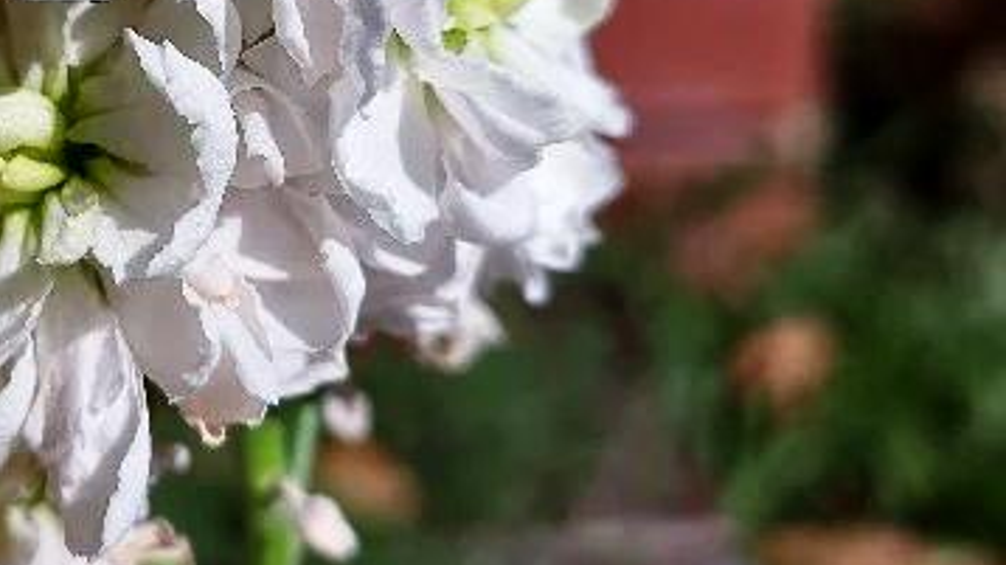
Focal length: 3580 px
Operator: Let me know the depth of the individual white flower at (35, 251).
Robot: It's 316mm away.
